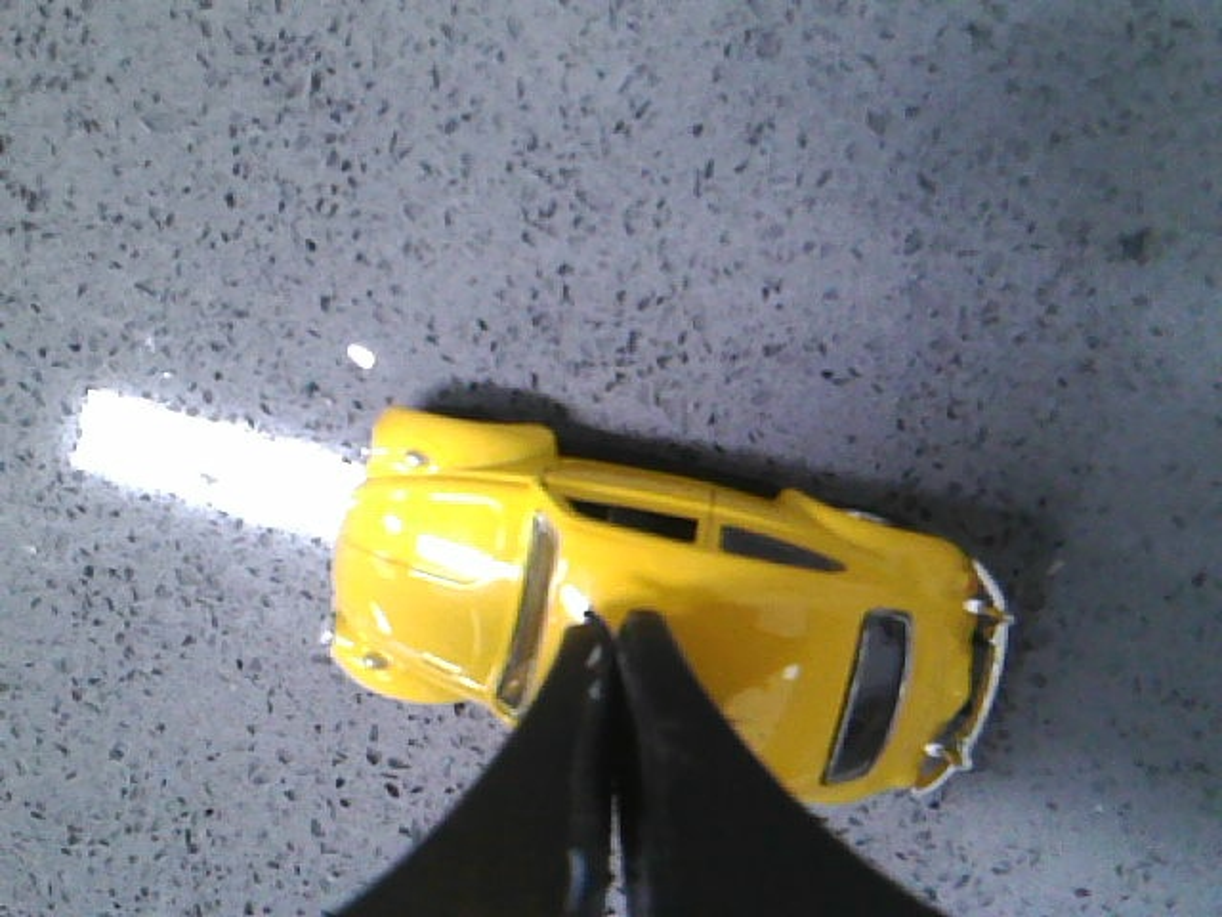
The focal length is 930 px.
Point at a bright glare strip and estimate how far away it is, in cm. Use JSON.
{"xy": [291, 486], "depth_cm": 16.8}
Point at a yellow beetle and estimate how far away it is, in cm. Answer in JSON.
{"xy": [842, 635], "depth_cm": 13.1}
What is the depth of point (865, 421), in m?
0.16
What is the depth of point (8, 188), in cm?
16.7
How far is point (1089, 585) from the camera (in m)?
0.16
